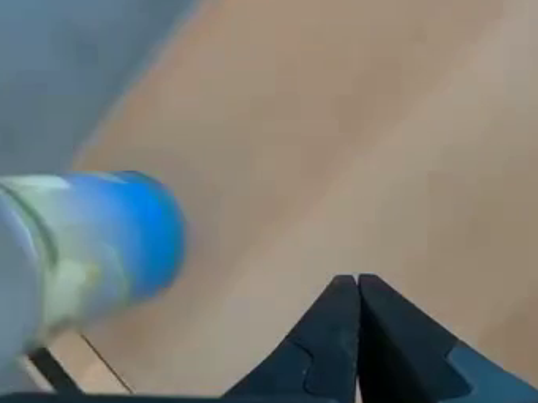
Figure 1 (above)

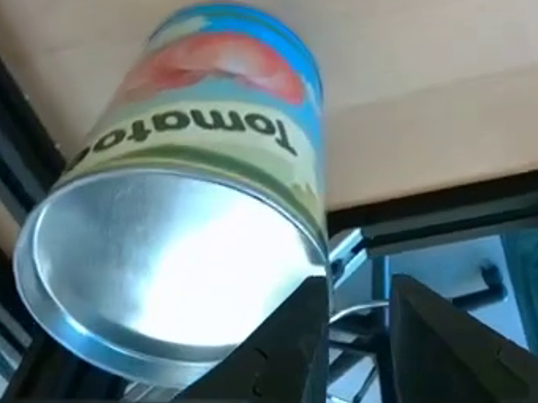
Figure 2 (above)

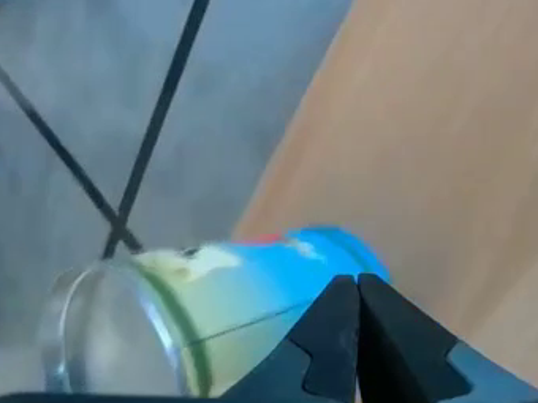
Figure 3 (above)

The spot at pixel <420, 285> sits 177 millimetres from the camera.
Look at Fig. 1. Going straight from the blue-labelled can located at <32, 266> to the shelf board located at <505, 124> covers 183 millimetres.
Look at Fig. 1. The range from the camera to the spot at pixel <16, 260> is 166 millimetres.
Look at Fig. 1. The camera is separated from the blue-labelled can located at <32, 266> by 166 millimetres.
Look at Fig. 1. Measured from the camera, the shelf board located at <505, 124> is 203 millimetres away.
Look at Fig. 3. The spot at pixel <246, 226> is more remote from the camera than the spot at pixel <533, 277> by 82 millimetres.
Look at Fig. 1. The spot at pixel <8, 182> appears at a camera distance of 187 millimetres.
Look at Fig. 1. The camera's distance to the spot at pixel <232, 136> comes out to 243 millimetres.
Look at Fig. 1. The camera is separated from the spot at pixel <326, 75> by 226 millimetres.
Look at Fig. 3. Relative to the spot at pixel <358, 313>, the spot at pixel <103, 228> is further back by 2036 millimetres.
